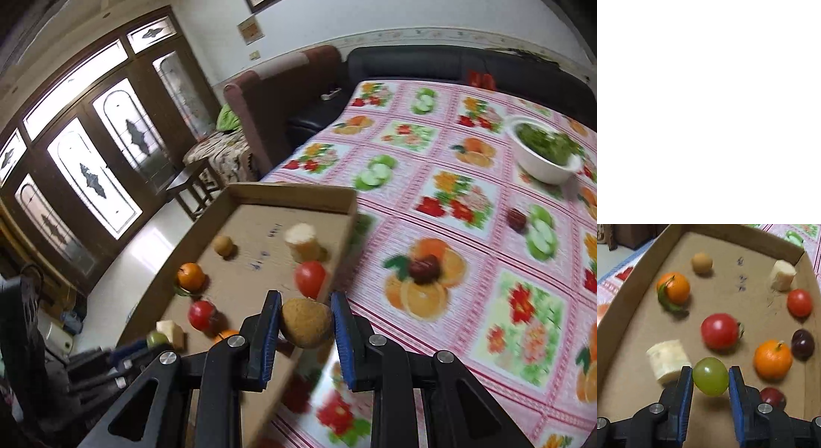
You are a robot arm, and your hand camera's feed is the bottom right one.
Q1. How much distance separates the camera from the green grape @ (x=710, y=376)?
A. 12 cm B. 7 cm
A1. A. 12 cm

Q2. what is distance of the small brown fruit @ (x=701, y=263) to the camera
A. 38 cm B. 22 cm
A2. B. 22 cm

